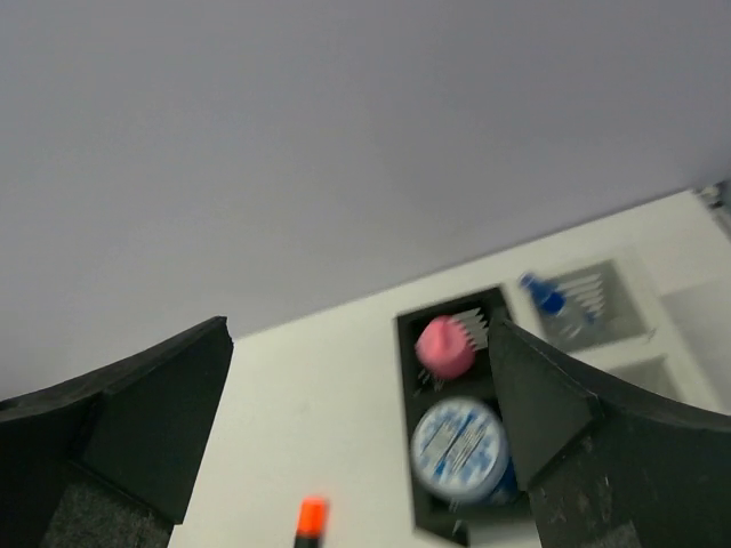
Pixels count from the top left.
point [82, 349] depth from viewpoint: 719mm
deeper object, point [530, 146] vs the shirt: not in frame
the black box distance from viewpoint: 377mm
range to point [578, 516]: 84mm
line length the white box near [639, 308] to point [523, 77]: 228mm
